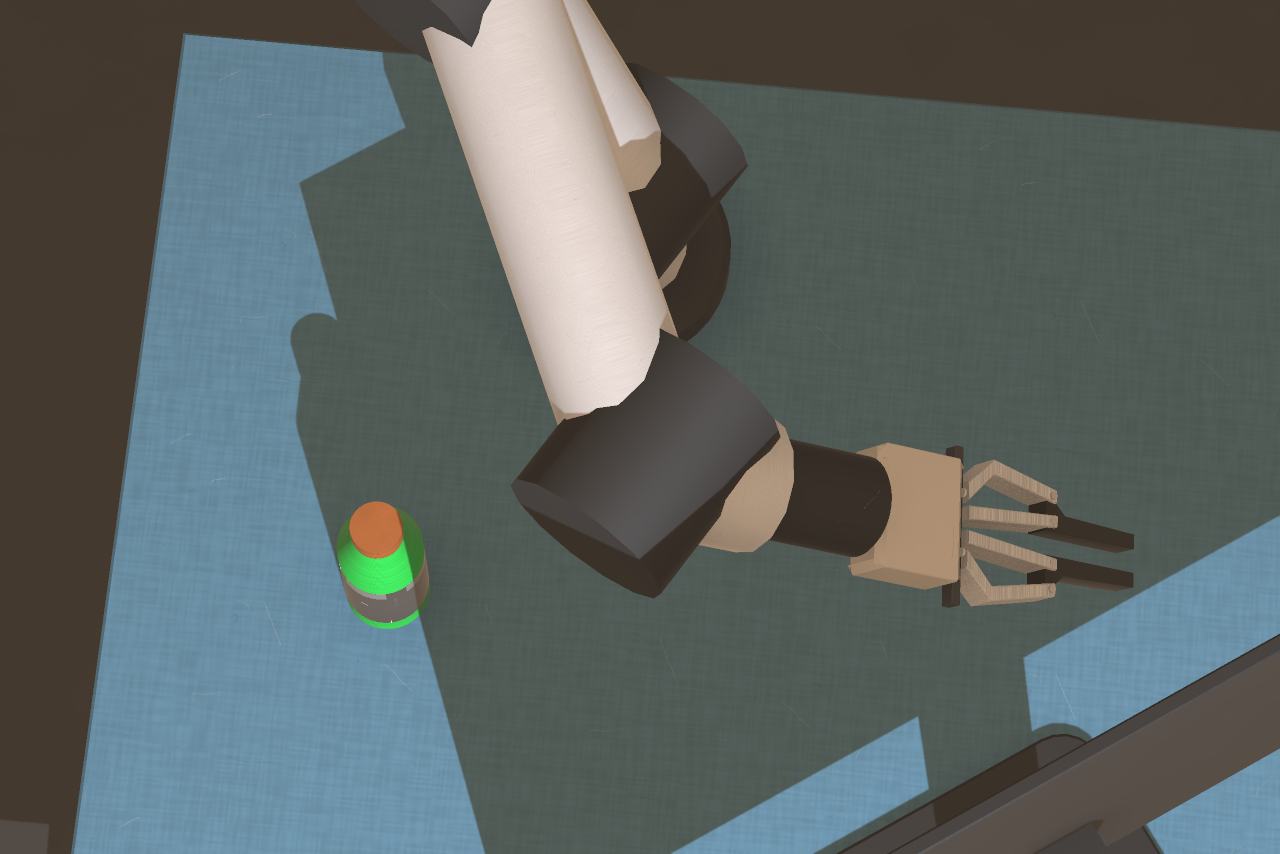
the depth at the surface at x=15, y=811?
3.11 m from the camera.

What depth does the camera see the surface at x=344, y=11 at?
It's about 3.31 m away.

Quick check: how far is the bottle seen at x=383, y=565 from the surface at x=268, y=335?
Roughly 0.22 m.

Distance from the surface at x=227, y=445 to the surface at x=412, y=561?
~0.18 m

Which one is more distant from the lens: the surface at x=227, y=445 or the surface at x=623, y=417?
I'd go with the surface at x=227, y=445.

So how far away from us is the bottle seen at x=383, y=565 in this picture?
Close to 2.30 m.

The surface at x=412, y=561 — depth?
Estimated at 2.32 m.

